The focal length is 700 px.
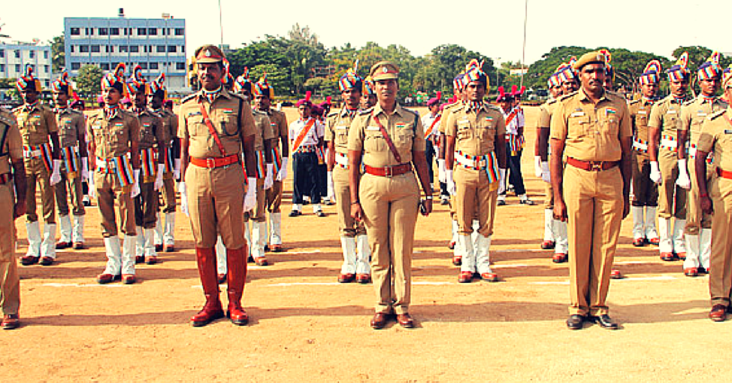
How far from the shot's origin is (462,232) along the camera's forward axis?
330 inches

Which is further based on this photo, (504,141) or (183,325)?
(504,141)

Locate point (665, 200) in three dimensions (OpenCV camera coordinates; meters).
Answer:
(4.07, 0.12, 9.30)

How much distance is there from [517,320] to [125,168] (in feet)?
16.5

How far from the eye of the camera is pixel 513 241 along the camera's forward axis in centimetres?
1095

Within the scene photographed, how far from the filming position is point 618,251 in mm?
9909

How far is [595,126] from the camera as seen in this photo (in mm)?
6189

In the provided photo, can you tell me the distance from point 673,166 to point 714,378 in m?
4.73

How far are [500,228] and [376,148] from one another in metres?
6.14

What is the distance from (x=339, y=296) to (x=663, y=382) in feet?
12.0

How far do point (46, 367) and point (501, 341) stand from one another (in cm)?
374

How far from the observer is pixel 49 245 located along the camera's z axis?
9717 millimetres

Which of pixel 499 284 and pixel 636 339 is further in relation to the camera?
pixel 499 284

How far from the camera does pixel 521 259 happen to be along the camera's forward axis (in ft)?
31.3

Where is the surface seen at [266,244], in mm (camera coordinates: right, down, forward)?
(-1527, 809, 10817)

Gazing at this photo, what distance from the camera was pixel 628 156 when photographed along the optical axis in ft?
20.7

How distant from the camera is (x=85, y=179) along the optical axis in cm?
1041

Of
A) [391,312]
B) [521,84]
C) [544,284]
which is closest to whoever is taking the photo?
[391,312]

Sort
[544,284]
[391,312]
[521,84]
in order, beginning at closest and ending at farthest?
[391,312] → [544,284] → [521,84]

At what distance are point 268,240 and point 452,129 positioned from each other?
412 centimetres

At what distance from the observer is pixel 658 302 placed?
718 cm

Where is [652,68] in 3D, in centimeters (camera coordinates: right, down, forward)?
(416, -179, 992)
